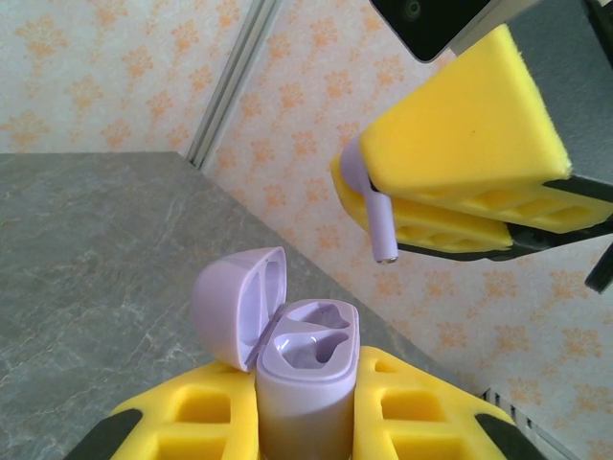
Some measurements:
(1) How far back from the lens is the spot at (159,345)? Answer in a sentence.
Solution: The camera sees the spot at (159,345) at a depth of 38.4 cm.
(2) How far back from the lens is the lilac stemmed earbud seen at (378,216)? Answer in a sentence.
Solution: The camera sees the lilac stemmed earbud seen at (378,216) at a depth of 8.6 cm.
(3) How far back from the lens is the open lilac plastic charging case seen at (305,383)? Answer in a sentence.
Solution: The camera sees the open lilac plastic charging case seen at (305,383) at a depth of 6.6 cm.
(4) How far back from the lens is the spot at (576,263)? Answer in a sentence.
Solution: The camera sees the spot at (576,263) at a depth of 56.7 cm.
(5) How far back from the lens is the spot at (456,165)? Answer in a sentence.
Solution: The camera sees the spot at (456,165) at a depth of 7.8 cm.
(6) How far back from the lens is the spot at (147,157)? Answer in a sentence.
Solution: The camera sees the spot at (147,157) at a depth of 70.2 cm.
